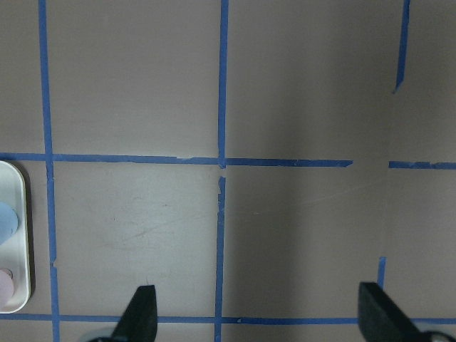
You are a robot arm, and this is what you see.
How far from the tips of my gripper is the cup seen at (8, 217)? 16.8in
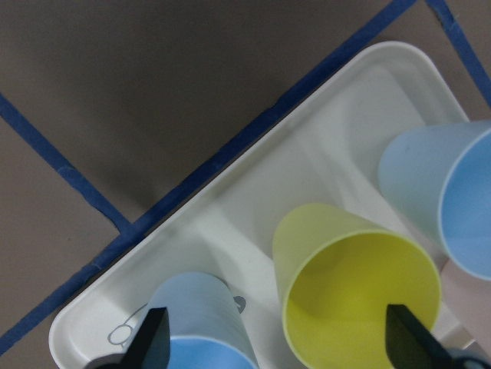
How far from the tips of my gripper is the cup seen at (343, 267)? 3.5in
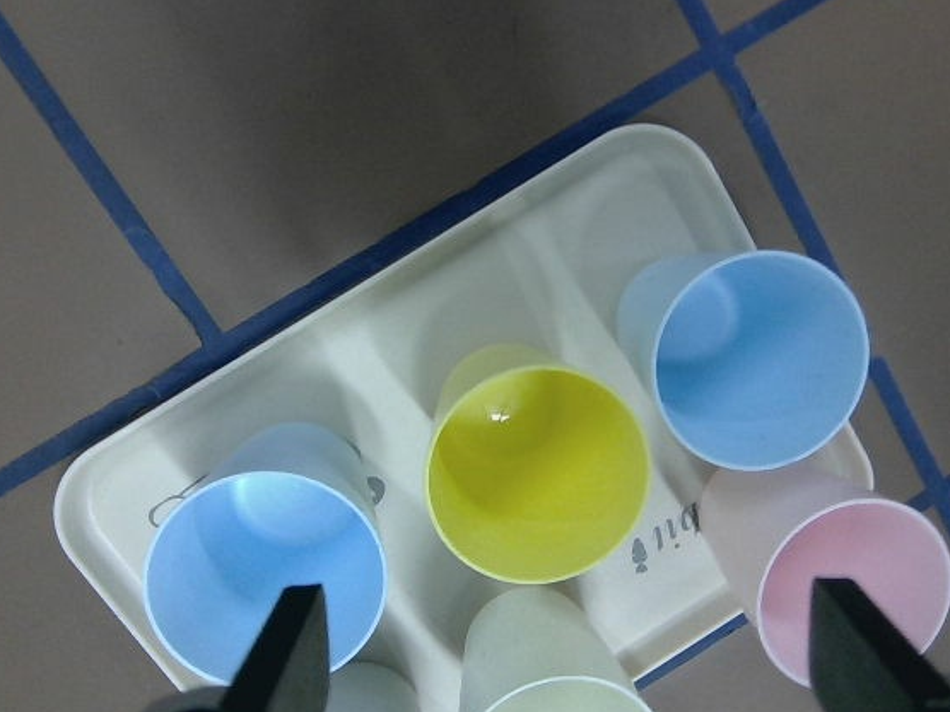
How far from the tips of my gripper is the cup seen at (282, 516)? 7.9in
